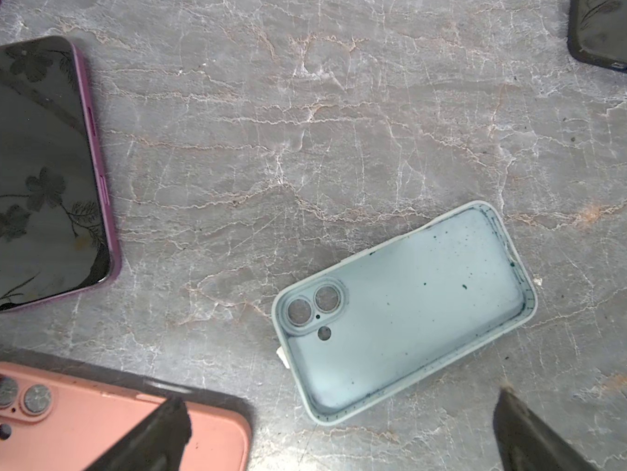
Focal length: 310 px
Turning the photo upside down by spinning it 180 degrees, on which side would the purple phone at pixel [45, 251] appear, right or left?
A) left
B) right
B
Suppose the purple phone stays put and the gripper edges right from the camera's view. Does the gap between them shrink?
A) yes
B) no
B
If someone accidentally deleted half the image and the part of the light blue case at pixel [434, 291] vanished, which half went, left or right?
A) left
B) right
B
